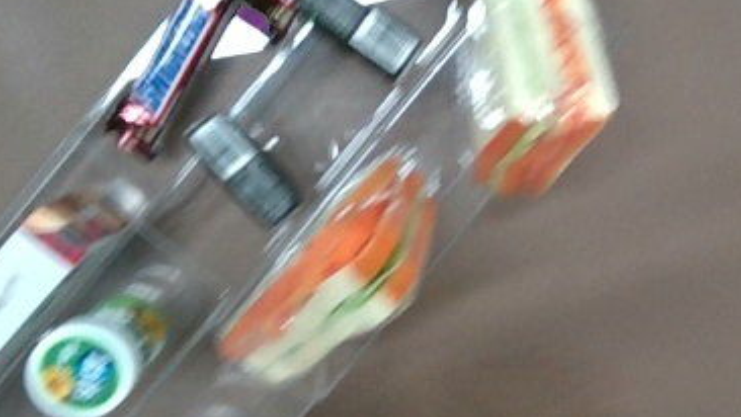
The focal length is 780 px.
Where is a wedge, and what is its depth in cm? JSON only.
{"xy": [333, 270], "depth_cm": 36.8}
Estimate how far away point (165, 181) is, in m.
0.580
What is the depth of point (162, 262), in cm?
58.7
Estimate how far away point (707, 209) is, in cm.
63.6
